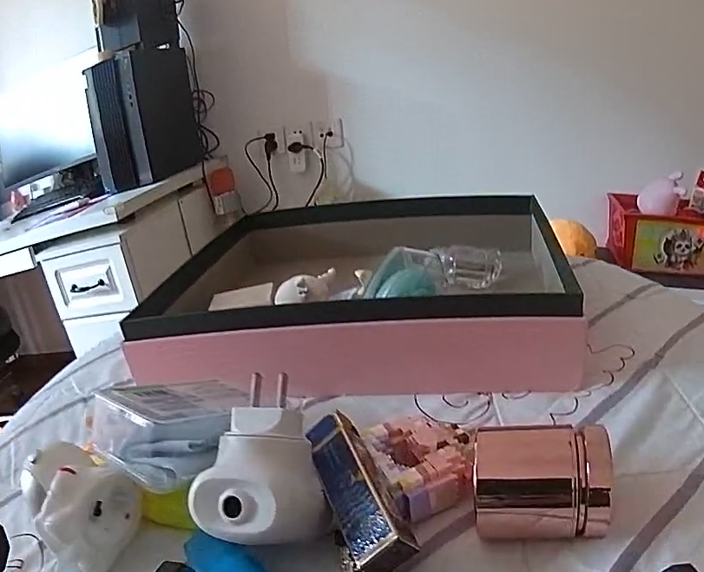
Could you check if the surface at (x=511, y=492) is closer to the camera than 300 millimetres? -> Yes.
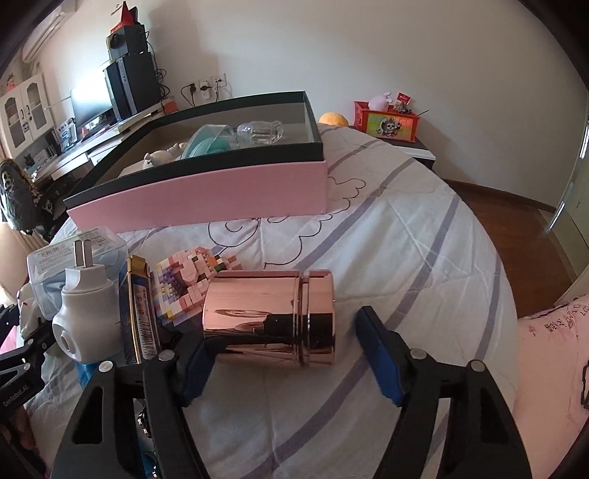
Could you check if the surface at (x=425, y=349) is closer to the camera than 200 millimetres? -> Yes.
